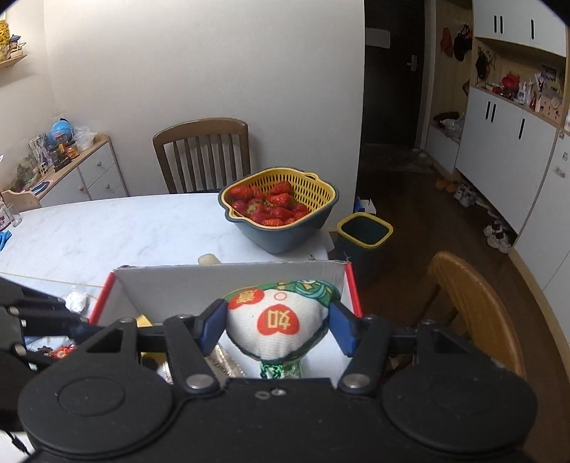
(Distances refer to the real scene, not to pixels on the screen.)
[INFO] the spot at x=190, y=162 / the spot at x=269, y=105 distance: 18 in
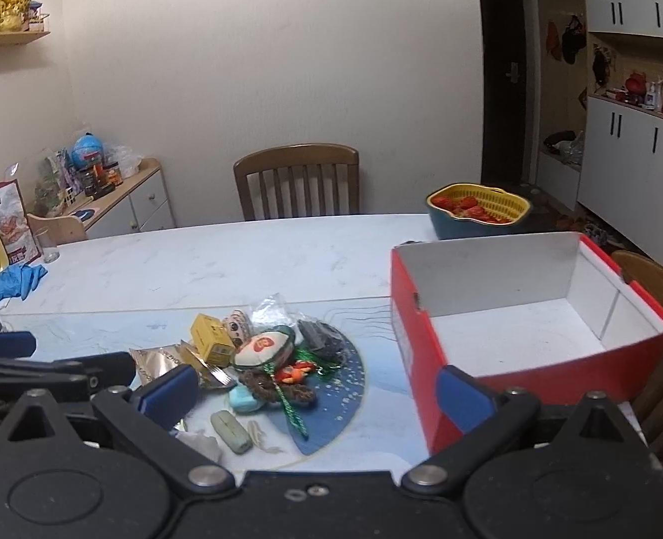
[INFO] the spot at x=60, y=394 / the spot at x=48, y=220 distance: 38 in
